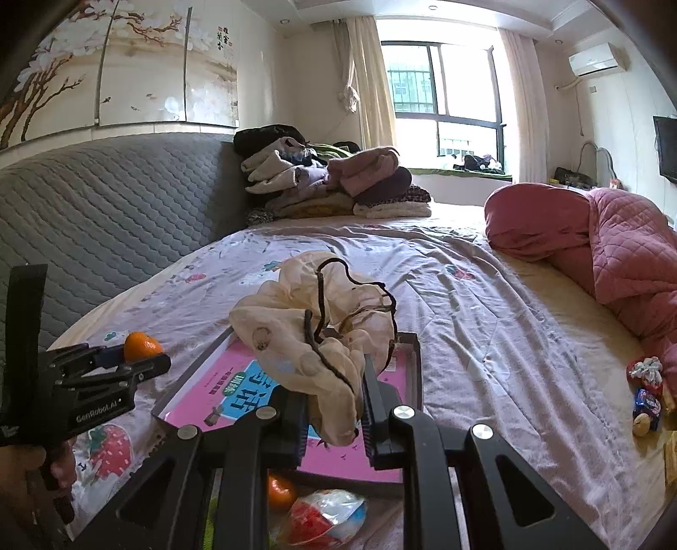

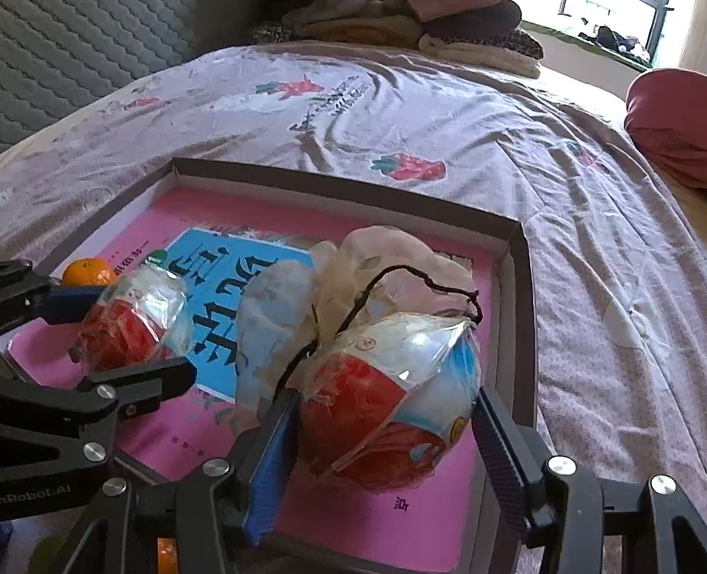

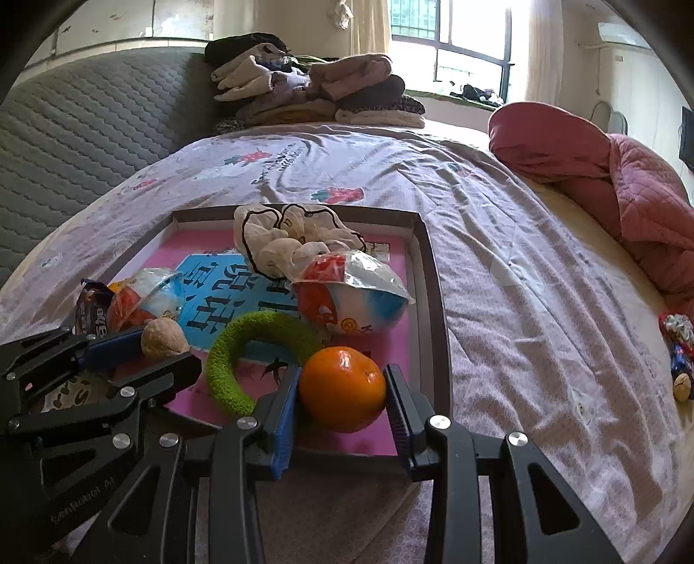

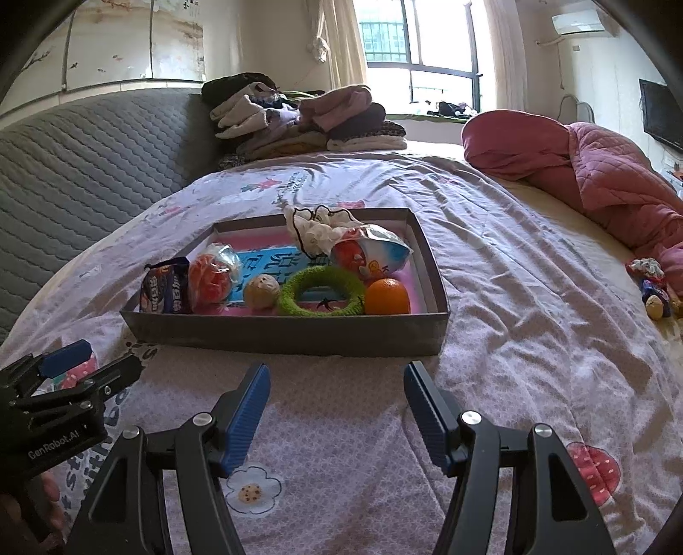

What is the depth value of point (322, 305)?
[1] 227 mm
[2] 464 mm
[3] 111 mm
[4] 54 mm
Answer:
[1]
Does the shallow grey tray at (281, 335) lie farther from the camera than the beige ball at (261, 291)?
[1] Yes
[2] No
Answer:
[2]
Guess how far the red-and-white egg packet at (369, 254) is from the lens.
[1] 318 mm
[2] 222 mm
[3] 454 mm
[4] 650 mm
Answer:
[2]
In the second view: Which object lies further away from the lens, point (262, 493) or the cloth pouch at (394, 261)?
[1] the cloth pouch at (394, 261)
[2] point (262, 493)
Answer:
[1]
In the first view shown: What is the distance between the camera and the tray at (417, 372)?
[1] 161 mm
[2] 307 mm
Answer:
[2]
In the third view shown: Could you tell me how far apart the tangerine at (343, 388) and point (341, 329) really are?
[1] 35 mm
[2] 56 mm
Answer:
[2]
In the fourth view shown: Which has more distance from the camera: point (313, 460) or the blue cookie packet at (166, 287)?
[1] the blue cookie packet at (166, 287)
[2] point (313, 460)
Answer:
[1]
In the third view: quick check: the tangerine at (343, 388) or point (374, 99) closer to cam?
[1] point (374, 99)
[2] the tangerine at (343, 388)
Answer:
[2]
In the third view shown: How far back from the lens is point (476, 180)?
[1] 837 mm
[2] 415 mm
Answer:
[2]
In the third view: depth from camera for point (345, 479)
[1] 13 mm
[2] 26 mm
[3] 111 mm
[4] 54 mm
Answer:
[3]
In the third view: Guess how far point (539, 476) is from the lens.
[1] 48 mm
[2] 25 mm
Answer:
[1]
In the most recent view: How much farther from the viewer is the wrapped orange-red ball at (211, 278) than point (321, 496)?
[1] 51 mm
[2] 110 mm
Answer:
[2]
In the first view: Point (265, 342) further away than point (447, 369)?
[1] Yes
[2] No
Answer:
[2]
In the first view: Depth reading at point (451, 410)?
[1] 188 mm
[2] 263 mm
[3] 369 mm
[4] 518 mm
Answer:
[2]
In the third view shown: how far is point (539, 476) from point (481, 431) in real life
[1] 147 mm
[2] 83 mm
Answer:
[2]
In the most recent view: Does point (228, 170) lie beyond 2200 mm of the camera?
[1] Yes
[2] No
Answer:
[2]
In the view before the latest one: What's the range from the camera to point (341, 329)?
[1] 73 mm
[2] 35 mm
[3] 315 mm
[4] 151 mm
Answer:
[4]
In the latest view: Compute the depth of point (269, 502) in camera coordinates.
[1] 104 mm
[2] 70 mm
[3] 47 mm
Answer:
[1]
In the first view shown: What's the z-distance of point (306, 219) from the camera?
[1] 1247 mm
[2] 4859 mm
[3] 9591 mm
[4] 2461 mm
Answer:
[1]
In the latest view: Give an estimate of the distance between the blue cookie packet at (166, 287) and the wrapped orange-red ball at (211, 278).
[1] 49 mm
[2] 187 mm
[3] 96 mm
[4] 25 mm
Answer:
[1]
